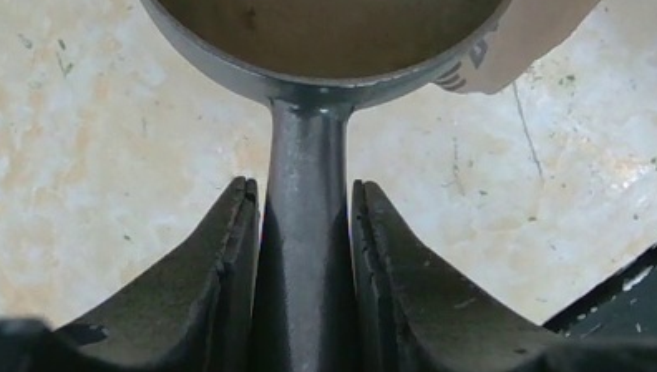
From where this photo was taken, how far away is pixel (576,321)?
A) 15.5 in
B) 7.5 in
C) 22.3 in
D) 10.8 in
A)
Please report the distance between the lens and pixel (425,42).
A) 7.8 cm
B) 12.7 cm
B)
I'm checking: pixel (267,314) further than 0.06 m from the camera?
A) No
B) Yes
B)
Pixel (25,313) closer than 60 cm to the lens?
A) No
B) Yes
B)
